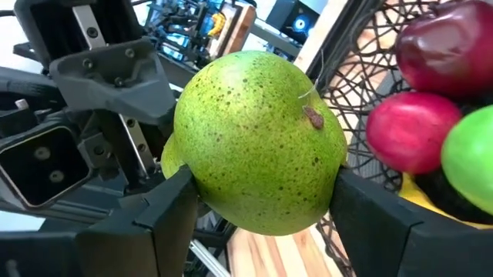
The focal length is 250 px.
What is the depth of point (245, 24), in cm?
138.7
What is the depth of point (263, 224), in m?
0.099
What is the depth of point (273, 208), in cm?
9.3
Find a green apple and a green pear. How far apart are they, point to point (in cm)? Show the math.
Green apple: pixel (470, 154), depth ~ 17.1 cm
Green pear: pixel (258, 138), depth ~ 8.6 cm
Difference in the image plane ~ 15.1 cm
Depth difference = 17.1 - 8.6 = 8.5 cm
Distance = sqrt(difference in the image plane**2 + depth difference**2) = sqrt(15.1**2 + 8.5**2) = 17.3 cm
